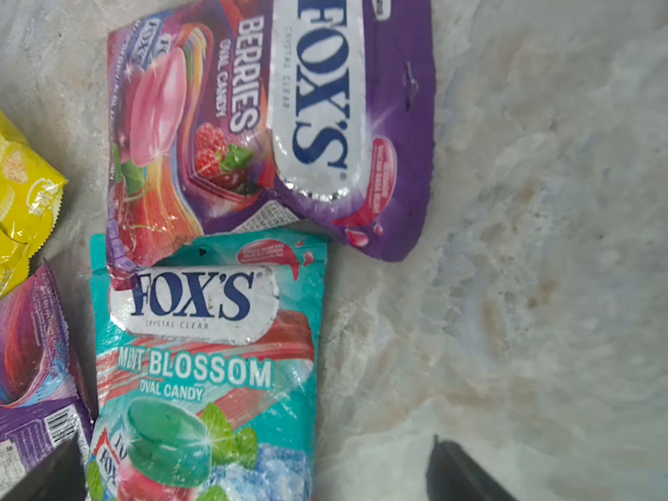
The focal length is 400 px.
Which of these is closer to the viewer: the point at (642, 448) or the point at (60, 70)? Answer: the point at (642, 448)
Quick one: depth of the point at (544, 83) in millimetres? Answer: 160 millimetres
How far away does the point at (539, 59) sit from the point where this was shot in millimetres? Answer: 161 millimetres
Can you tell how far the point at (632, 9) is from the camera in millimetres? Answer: 153 millimetres
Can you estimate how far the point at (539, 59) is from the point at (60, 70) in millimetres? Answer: 271 millimetres
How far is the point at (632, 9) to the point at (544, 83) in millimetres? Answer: 31 millimetres
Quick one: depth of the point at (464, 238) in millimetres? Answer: 166 millimetres
